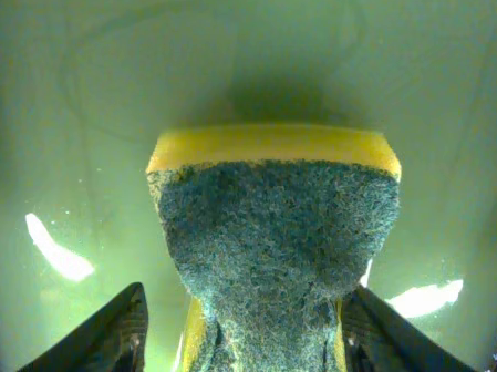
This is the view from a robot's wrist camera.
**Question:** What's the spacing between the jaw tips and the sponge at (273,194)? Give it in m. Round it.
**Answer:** 0.04 m

